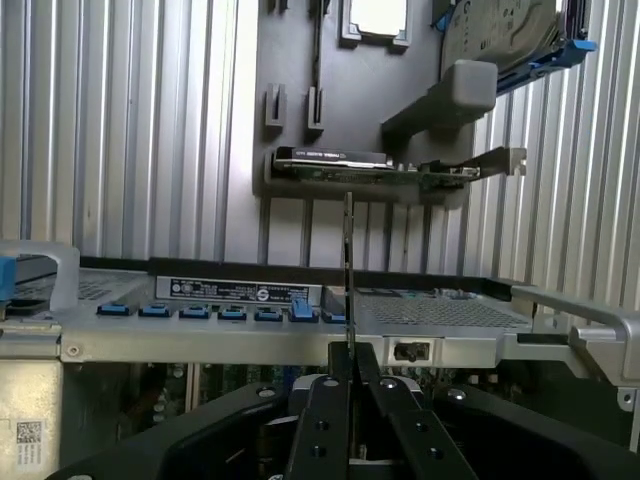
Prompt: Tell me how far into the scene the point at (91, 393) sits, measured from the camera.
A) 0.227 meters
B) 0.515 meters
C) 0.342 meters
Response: A

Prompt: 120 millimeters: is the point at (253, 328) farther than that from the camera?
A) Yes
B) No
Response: A

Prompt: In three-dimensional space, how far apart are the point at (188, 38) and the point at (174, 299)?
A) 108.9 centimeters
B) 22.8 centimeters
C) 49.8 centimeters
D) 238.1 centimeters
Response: B

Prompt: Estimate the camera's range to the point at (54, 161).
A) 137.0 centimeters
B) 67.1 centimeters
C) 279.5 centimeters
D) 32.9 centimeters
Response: D

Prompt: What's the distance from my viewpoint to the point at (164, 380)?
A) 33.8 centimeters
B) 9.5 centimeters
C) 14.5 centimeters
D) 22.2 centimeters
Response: A

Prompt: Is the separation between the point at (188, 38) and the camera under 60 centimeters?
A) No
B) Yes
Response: B

